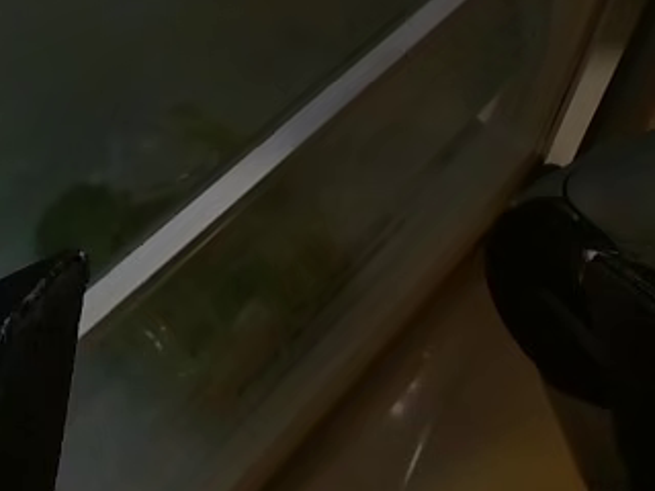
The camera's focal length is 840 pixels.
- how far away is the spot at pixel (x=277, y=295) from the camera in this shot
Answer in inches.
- The spot at pixel (x=277, y=295) has a depth from the camera of 20.0 in.
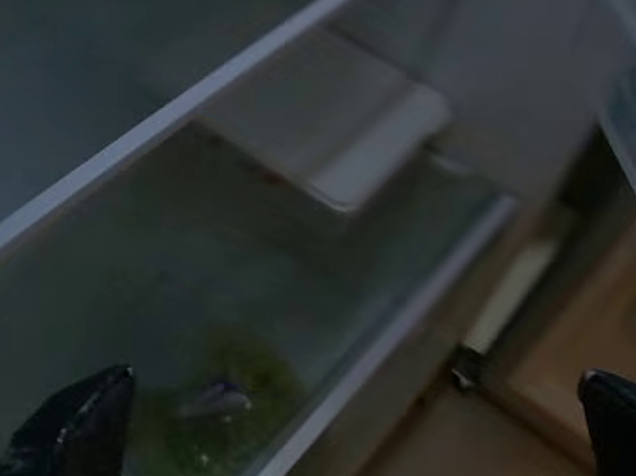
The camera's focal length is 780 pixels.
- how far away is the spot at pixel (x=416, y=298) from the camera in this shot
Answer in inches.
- The spot at pixel (x=416, y=298) has a depth from the camera of 23.5 in.
